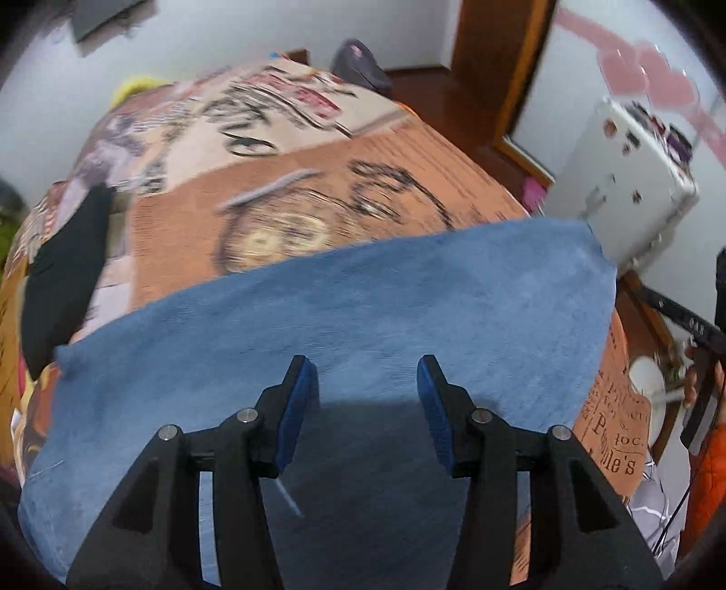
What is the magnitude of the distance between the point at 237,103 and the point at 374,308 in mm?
391

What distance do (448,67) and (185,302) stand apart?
2439 mm

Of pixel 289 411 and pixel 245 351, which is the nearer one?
pixel 289 411

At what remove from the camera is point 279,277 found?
156mm

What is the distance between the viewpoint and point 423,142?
33.5 centimetres

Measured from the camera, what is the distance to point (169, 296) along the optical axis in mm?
135

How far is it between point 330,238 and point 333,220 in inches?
1.00

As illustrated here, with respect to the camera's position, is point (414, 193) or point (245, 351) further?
point (414, 193)

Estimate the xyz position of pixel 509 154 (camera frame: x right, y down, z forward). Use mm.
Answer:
(704, -672, 1098)

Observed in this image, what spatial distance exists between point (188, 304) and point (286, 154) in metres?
0.233

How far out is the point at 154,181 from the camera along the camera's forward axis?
0.242 meters

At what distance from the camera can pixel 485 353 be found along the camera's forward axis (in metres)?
0.146

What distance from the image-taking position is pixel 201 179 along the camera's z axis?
25.4 centimetres

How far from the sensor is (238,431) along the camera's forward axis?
0.065 m

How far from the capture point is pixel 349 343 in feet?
0.445

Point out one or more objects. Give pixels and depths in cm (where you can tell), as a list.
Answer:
- printed orange bedspread (317, 182): 27.6 cm
- black garment (63, 272)

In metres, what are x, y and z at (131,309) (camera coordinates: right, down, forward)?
(-0.192, 0.013, 0.171)
